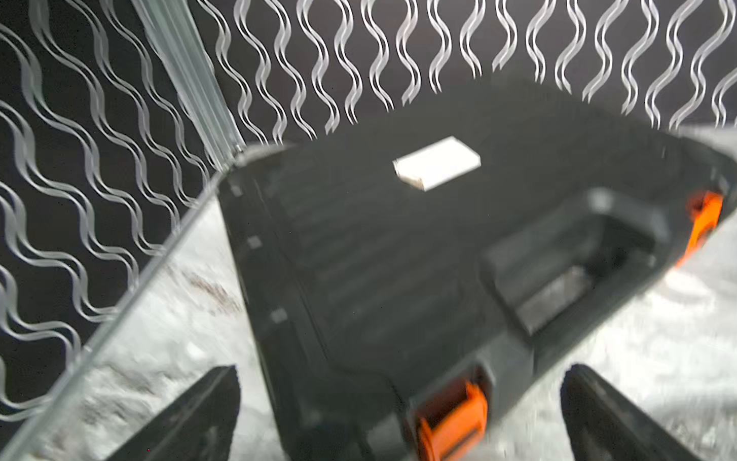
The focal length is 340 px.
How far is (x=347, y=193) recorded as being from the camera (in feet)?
0.878

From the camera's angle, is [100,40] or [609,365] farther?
[100,40]

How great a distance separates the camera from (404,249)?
22.1cm

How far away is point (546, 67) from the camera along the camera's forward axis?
40.8 centimetres

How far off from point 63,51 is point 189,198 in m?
0.201

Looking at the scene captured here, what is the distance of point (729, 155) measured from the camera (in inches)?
9.37

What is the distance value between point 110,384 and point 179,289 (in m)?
0.080

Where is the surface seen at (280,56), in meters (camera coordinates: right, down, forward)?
(-0.116, -0.221, 0.452)

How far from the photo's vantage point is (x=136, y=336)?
31.2cm

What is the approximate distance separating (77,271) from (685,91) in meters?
0.718

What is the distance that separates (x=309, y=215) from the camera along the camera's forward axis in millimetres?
257

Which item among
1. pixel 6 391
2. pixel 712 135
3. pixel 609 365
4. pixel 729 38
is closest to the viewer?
pixel 609 365

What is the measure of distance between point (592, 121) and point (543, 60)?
0.529ft

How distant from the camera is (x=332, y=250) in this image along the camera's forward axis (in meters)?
0.230

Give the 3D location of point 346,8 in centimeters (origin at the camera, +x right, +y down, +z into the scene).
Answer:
(-2.6, -25.7, 40.2)

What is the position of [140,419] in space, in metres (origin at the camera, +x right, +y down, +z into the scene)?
(-0.153, 0.118, 0.263)

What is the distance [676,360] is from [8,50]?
1.800 feet

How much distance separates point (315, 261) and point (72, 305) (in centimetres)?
27.3

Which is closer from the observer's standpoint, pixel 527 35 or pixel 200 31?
pixel 527 35

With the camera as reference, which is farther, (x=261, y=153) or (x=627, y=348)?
(x=261, y=153)

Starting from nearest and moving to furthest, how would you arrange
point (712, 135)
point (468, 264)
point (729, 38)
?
1. point (468, 264)
2. point (729, 38)
3. point (712, 135)

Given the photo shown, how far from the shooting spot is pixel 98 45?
360 mm

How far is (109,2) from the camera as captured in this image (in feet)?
1.204
